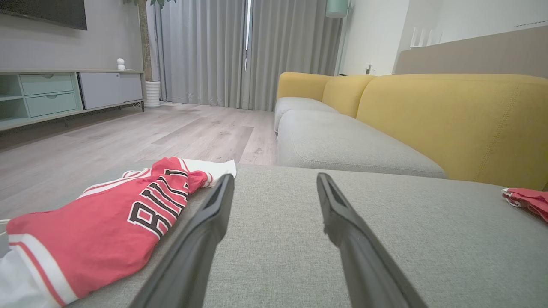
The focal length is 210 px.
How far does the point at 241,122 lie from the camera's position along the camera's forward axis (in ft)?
8.623

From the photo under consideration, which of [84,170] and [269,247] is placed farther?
[84,170]

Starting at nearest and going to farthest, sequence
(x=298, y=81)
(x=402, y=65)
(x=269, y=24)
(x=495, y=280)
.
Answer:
(x=495, y=280) < (x=402, y=65) < (x=298, y=81) < (x=269, y=24)

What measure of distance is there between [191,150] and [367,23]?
2361 millimetres

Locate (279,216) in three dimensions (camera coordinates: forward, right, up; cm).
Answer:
(30.1, 0.8, -7.7)

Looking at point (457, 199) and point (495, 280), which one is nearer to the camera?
point (495, 280)

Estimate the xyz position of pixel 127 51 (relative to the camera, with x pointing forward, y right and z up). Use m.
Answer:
(2.693, -1.937, 1.476)

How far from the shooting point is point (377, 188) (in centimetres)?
41.2

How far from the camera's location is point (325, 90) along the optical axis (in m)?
2.689

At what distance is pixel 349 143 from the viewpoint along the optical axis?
2.599ft

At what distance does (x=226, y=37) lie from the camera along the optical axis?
333.3cm

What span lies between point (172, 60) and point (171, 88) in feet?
1.471

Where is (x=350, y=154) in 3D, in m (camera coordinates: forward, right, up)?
(0.715, 0.261, 0.029)

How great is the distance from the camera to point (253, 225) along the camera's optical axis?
0.281 metres

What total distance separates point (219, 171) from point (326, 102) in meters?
2.407

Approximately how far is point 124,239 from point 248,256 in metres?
0.129

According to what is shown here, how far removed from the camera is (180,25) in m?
3.248

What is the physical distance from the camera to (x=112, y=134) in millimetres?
1732

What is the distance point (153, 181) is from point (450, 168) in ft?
3.063

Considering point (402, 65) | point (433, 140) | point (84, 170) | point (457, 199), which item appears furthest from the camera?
point (402, 65)

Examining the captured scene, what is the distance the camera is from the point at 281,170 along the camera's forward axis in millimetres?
472

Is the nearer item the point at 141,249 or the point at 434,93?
the point at 141,249

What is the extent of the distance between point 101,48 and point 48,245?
3.057 metres
